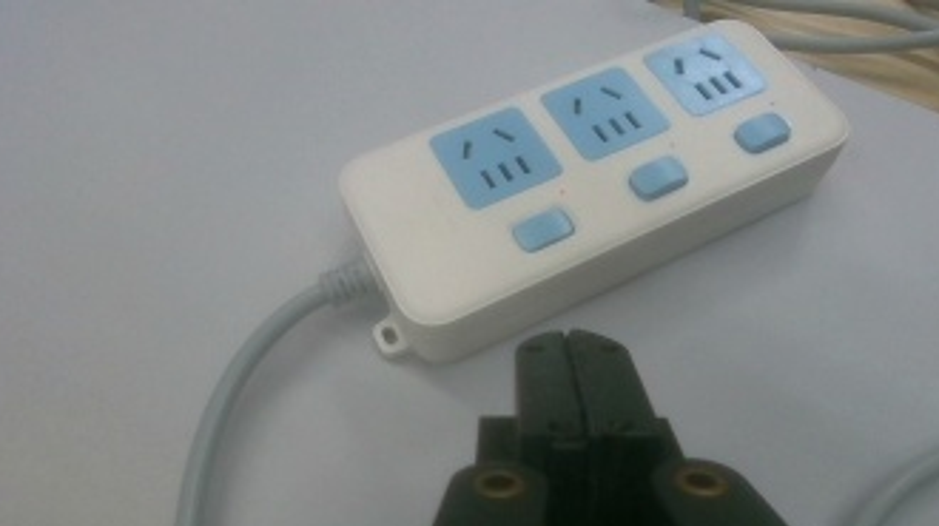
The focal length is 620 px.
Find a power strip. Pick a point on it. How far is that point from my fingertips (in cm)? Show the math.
Where the fingertips would meet: at (560, 377), depth ≈ 11.2 cm
Power strip: at (519, 206), depth ≈ 19.4 cm
Ahead = object depth − fingertip depth = 19.4 − 11.2 = 8.2 cm
Right of the fingertips ≈ -0.6 cm
Down from the fingertips ≈ -4.9 cm
Distance = √(ahead² + right² + down²) = √(8.2² + (-0.6)² + (-4.9)²) = 9.6 cm
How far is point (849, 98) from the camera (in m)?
0.25
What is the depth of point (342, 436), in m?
0.19
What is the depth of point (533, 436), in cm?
8.2
